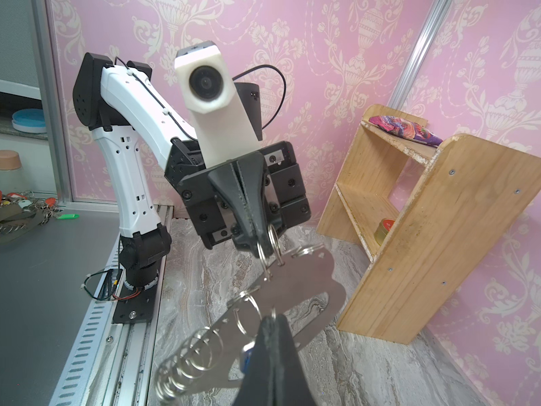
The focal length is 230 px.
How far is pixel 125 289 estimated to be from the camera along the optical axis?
0.510 meters

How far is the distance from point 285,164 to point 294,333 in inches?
14.86

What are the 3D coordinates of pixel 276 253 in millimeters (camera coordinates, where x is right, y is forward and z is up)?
(3, 121, -25)

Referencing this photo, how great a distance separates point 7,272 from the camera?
479 mm

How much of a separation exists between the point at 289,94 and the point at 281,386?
0.771 m

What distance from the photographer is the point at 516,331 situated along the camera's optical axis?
50.6cm

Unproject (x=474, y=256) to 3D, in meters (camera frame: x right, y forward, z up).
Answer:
(0.412, 0.457, -0.101)

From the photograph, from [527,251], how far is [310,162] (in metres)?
0.611

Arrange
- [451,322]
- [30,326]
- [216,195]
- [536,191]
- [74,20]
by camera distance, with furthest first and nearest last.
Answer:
[451,322], [74,20], [30,326], [536,191], [216,195]

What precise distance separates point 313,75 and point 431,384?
32.62 inches

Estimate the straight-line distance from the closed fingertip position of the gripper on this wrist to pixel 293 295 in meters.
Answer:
0.034

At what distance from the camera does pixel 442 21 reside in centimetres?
70.8

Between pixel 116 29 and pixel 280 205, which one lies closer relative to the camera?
pixel 280 205

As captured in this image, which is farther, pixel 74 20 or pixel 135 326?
pixel 74 20

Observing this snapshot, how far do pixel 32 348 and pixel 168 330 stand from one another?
20.9cm

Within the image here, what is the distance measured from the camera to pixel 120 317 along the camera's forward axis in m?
0.460

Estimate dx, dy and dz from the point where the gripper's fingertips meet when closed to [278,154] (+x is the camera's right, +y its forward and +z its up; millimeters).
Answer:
(7, 102, 88)

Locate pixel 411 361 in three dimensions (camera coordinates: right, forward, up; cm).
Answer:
(34.4, 56.1, -36.1)

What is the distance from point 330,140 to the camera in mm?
851

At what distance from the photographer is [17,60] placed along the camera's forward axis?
22.28 inches

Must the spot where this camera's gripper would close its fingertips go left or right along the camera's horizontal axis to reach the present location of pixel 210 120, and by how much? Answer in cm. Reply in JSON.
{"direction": "left", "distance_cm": 4.4}

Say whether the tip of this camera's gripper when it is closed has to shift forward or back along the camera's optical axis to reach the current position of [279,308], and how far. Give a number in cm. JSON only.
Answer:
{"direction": "forward", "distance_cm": 3.2}

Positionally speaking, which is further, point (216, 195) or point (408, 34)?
point (408, 34)

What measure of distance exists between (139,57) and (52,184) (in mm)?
452

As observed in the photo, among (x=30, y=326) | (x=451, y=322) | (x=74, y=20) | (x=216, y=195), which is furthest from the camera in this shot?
(x=451, y=322)

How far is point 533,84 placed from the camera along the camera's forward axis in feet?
1.652

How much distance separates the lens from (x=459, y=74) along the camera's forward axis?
2.141ft
